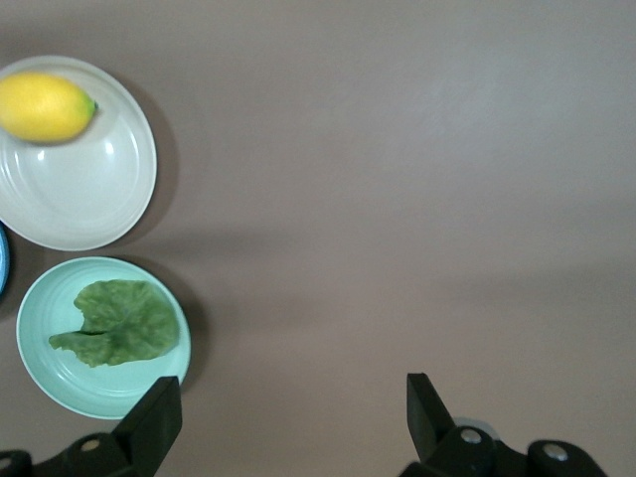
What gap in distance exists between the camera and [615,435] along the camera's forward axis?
47.5 centimetres

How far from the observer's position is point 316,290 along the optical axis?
450 millimetres

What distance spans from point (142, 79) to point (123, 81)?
0.021 meters

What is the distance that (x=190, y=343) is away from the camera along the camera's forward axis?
431 millimetres

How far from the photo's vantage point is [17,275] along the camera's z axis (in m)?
0.452

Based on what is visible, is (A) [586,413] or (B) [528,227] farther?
(A) [586,413]

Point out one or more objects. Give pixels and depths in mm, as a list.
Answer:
- lettuce [124,323]: 444 mm
- lemon [45,106]: 372 mm

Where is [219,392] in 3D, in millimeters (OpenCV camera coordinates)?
(-125, 188, 473)

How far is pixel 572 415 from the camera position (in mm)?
471

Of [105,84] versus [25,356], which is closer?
[105,84]

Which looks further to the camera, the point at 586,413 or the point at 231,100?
the point at 586,413

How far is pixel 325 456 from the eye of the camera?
1.590 ft

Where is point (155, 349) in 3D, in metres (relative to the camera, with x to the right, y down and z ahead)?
(-0.193, 0.128, 0.447)

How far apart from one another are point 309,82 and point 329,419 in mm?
399

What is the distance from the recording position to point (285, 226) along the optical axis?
438 mm

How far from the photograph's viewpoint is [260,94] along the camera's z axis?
0.415m

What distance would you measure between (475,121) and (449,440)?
1.264 feet

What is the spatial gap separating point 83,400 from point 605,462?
647 millimetres
